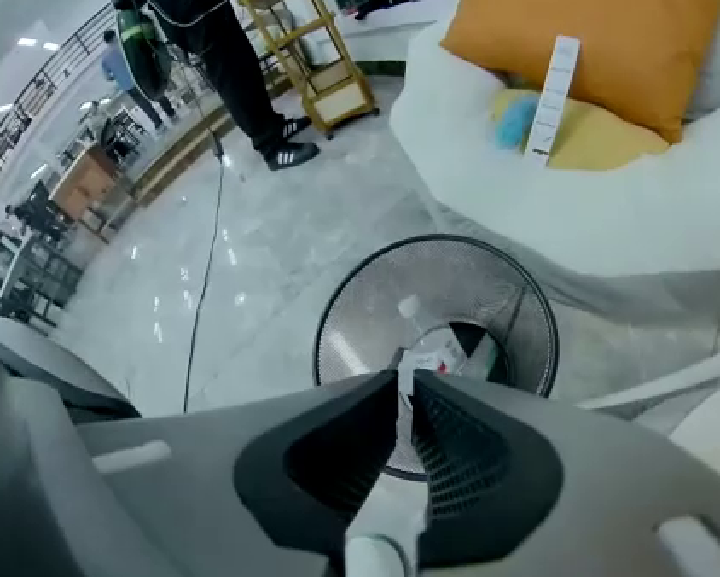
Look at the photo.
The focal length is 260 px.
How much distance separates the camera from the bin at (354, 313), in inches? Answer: Roughly 12.5 in.
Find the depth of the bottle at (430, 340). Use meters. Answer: Roughly 0.352 m.
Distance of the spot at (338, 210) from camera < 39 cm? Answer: No.
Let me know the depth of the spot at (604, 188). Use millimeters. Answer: Roughly 261 mm.
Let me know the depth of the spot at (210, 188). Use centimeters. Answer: Roughly 138.0 cm.
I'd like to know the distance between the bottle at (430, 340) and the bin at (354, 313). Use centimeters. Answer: Roughly 11.8 cm.
